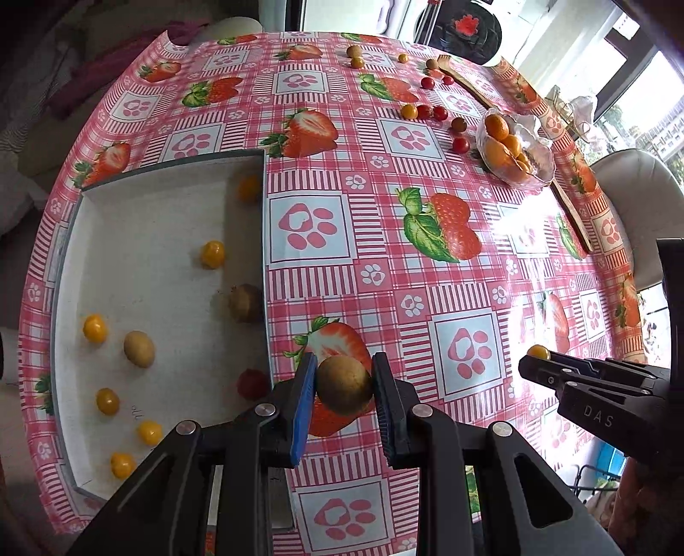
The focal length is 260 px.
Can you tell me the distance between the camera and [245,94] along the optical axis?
0.25m

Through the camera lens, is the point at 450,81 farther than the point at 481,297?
Yes

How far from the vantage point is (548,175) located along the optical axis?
0.25 metres

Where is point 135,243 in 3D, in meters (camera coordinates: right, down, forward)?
(-0.188, -0.043, 0.180)

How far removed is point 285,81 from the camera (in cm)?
26.9

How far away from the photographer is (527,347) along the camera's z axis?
21.5cm

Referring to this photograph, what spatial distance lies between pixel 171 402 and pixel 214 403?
3.7cm

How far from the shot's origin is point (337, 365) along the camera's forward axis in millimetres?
105

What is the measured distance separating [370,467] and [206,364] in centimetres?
14.4

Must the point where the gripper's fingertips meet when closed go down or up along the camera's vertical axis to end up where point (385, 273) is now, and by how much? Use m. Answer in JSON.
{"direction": "up", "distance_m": 0.050}

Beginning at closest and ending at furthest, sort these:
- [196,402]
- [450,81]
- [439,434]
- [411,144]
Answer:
1. [439,434]
2. [196,402]
3. [411,144]
4. [450,81]

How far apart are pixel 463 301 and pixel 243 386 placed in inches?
7.45

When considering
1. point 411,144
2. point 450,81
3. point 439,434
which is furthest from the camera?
point 450,81

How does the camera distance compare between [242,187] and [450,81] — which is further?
[450,81]

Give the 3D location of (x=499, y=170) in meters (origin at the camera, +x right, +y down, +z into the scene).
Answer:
(0.187, -0.146, 0.255)

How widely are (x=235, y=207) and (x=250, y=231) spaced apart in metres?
0.03

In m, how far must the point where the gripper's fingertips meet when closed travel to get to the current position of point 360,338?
0.07

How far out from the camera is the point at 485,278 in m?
0.23

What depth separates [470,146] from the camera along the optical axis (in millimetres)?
284

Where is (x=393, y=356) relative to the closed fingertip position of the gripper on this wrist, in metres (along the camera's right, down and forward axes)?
(0.037, 0.014, 0.065)

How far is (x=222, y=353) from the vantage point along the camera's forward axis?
0.563 feet

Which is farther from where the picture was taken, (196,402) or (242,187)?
(242,187)

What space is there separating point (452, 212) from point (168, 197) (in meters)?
0.28

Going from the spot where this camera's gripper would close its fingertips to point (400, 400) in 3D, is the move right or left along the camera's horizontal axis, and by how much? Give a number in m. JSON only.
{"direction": "right", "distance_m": 0.019}

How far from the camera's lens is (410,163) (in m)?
0.25

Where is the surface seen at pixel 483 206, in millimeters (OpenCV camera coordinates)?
(153, -95, 252)

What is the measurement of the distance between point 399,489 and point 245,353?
0.529 ft
